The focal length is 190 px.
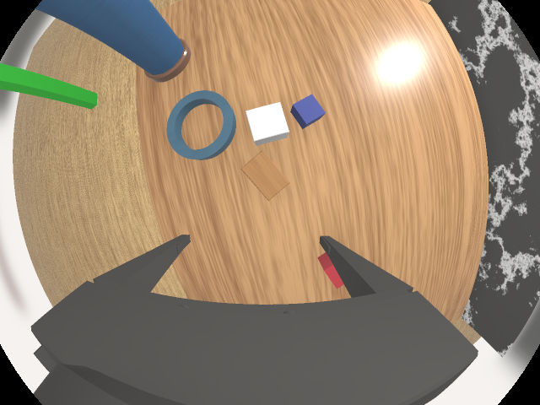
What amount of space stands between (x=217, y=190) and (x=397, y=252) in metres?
0.34

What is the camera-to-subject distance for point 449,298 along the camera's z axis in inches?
12.66

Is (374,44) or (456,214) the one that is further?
(456,214)

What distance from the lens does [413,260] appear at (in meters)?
0.30

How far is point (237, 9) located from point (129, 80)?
130.2 cm

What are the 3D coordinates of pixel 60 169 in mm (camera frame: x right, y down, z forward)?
(-2064, -328, 1014)

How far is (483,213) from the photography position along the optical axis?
11.01 inches

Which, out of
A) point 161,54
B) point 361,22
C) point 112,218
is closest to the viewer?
point 161,54

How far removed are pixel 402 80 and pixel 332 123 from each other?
188mm

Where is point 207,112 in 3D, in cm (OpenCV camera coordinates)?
(-9.6, -13.8, 25.7)

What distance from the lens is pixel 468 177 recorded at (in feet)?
0.87

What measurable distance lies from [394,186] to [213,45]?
1.286ft

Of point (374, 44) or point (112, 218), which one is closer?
point (374, 44)

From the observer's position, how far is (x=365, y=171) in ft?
0.89

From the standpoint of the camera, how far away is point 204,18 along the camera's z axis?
0.22 metres

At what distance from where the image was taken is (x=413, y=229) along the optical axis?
0.29m

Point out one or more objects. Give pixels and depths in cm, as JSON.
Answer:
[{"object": "block", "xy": [265, 175], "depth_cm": 24.9}, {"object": "cube", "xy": [307, 111], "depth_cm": 22.7}]

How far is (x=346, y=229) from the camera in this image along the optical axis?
0.938 ft
